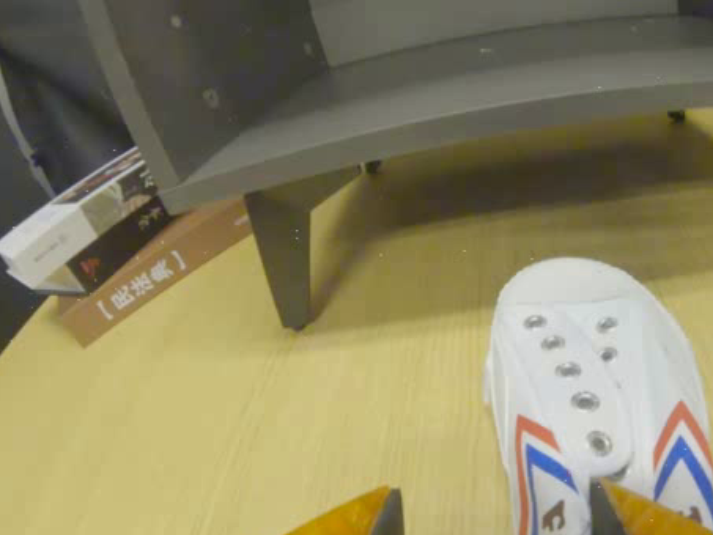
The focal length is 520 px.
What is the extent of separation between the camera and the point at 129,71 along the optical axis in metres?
0.228

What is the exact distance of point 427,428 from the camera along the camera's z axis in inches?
9.10

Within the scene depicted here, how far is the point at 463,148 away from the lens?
51.9 cm

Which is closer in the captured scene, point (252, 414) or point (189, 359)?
point (252, 414)

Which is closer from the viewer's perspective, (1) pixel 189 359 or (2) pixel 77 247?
(1) pixel 189 359

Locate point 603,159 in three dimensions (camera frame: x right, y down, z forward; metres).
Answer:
(0.205, -0.110, 0.395)

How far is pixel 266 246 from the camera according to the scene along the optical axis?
0.311 metres

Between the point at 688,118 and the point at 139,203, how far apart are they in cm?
55.2

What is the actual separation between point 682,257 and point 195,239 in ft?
1.401

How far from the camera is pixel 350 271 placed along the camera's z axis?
0.383 meters

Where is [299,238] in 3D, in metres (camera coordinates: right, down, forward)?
(-0.036, -0.021, 0.321)

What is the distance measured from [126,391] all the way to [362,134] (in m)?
0.294

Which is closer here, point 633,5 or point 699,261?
point 699,261

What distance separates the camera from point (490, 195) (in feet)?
1.336

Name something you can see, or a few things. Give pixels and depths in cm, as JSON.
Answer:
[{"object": "white shoe", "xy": [595, 430], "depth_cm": 13.9}]

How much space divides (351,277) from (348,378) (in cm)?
11.0

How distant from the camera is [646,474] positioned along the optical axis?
12.7 centimetres

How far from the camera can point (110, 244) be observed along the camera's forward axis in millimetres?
474
